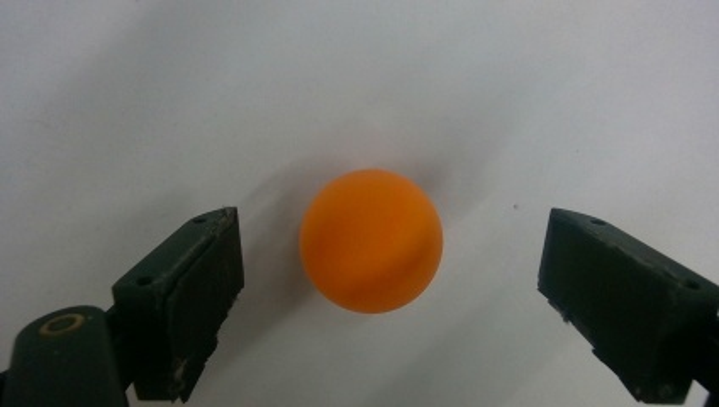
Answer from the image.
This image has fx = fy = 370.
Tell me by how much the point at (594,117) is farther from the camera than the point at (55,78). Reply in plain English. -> I'd say 27 millimeters.
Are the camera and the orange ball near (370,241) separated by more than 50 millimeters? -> yes
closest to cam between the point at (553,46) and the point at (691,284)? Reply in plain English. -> The closer one is the point at (691,284).
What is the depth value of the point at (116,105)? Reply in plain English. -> Depth: 118 millimeters.
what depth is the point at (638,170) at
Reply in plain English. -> Close to 147 millimeters.
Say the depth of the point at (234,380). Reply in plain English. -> About 136 millimeters from the camera.
